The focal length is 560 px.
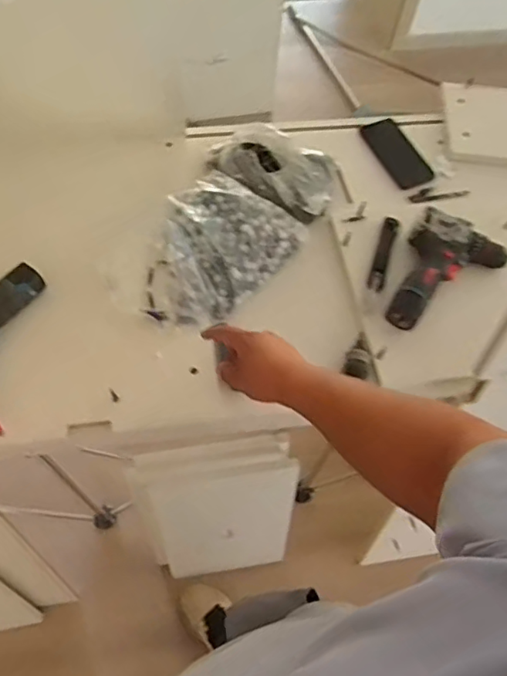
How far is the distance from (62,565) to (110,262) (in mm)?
907

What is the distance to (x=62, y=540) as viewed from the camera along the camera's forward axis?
139.3 cm

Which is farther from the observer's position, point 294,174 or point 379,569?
point 379,569

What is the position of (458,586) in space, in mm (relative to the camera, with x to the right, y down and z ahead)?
(107, 130, 291)

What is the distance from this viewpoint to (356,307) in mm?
922

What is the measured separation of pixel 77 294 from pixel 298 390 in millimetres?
411

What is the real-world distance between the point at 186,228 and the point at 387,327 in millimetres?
352

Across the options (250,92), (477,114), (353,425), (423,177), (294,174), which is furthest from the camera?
(250,92)

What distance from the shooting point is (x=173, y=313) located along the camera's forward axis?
85.5 cm

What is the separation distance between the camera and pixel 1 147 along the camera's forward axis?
0.882 m

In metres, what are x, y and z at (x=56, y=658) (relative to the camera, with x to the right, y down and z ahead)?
(-0.502, 0.818, 1.379)

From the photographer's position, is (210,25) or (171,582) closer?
(171,582)

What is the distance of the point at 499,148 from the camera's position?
127.3cm

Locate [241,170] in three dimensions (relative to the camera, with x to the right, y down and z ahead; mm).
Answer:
(-22, -286, 979)

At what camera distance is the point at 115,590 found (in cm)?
143.2

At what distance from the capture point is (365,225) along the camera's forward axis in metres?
0.968

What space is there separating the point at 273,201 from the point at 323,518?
0.928m

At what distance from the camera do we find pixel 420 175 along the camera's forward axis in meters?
1.094

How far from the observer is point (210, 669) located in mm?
444

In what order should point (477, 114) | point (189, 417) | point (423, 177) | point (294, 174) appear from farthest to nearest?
point (477, 114) → point (423, 177) → point (294, 174) → point (189, 417)

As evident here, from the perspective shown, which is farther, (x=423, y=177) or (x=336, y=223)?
(x=423, y=177)

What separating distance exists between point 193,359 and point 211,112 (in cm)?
158.6

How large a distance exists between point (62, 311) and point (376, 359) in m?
0.485
